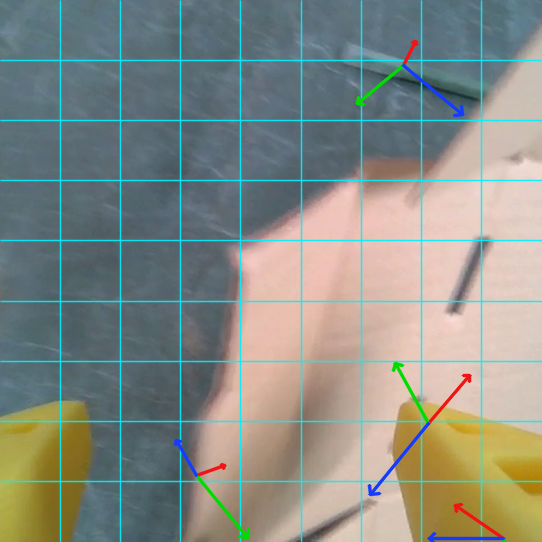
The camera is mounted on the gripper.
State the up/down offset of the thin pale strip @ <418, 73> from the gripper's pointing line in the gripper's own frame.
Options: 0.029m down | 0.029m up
0.029m up
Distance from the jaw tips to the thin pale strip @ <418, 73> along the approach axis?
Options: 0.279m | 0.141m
0.279m
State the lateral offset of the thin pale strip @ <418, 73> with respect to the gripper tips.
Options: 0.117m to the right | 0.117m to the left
0.117m to the right
